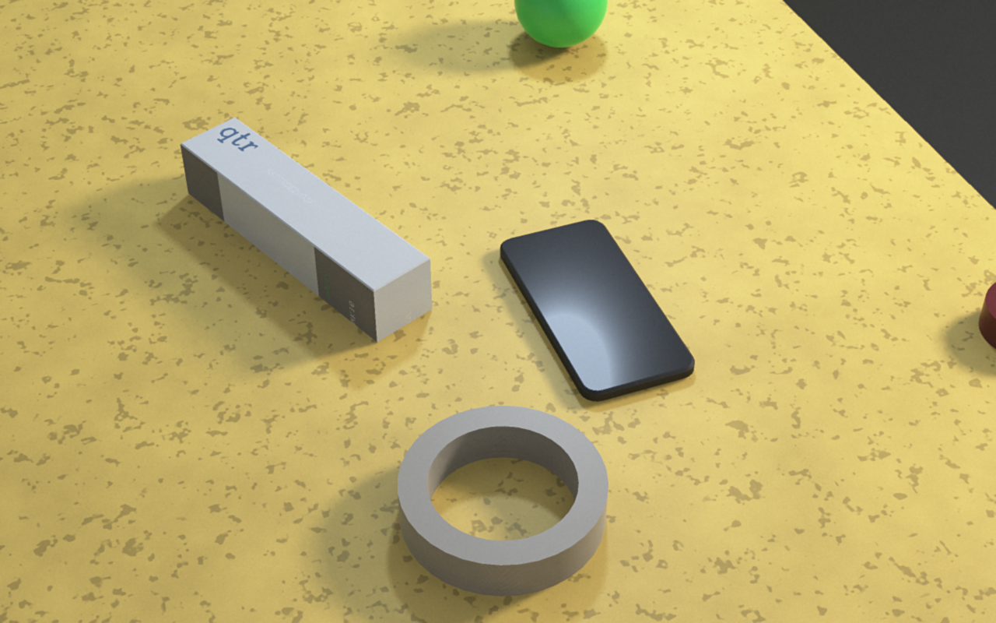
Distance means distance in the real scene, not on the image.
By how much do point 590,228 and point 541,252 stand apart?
3.8 centimetres

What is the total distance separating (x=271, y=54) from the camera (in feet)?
3.64

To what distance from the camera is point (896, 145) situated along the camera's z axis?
103.2 cm

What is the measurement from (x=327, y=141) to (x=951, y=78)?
191.8 centimetres

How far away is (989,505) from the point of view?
802mm

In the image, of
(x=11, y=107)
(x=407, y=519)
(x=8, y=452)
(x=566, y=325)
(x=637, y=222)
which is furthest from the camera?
(x=11, y=107)

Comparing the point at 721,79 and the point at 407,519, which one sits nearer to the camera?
the point at 407,519

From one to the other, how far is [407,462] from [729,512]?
0.17 m

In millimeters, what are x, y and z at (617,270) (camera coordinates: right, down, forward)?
(71, -24, 925)

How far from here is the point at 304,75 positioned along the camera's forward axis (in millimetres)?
1092

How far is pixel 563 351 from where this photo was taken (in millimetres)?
874

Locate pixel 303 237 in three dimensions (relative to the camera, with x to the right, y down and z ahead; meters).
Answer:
(-0.112, -0.043, 0.899)

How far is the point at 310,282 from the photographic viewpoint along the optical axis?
91.8 cm

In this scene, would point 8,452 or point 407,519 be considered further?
point 8,452

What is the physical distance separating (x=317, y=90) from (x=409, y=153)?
0.322 feet

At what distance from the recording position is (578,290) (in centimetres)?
91.2

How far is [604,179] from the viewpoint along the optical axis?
1.00 metres

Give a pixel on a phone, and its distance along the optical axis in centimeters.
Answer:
(596, 311), 89.9 centimeters
